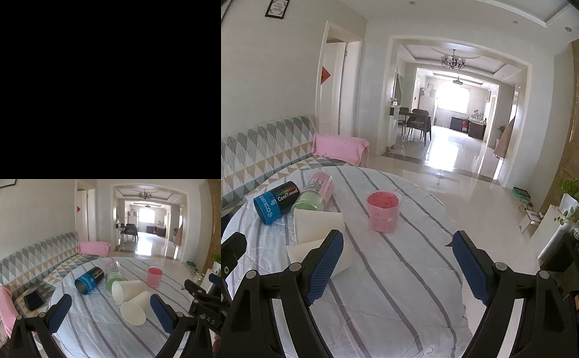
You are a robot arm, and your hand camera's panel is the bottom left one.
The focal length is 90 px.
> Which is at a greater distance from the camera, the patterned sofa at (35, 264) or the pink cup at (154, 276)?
the patterned sofa
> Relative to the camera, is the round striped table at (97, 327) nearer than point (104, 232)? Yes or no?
yes
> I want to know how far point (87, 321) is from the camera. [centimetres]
22.6 centimeters
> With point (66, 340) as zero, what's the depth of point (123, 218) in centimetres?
451.4 centimeters
